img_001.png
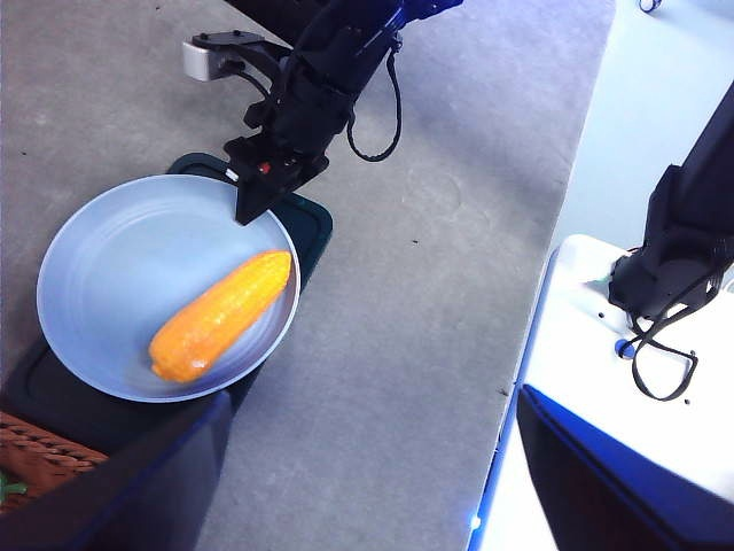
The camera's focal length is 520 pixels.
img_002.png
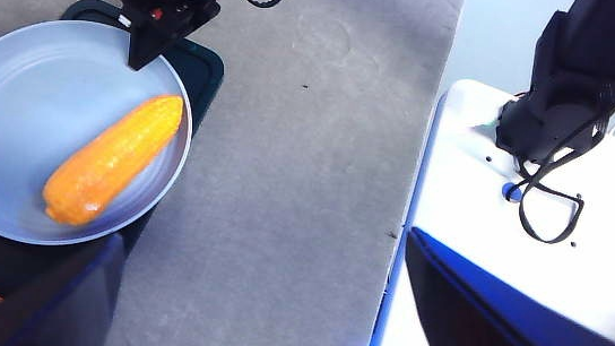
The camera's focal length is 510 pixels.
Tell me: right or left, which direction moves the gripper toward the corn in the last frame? left
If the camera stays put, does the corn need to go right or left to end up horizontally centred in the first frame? right
